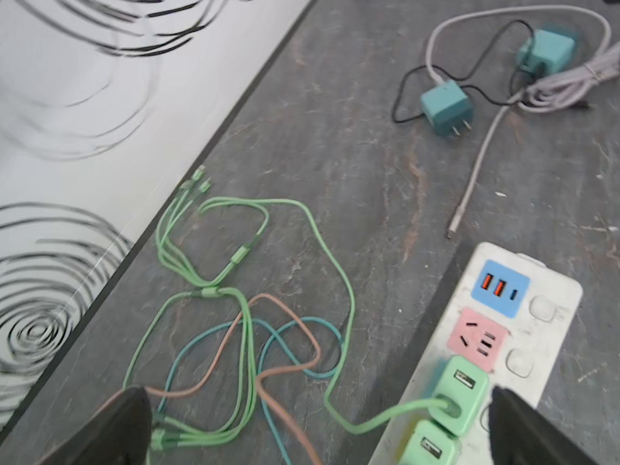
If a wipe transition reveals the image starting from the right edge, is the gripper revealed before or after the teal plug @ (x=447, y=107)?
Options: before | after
after

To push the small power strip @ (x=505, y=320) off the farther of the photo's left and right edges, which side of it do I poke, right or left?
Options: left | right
right

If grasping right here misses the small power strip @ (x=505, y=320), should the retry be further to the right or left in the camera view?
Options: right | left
right

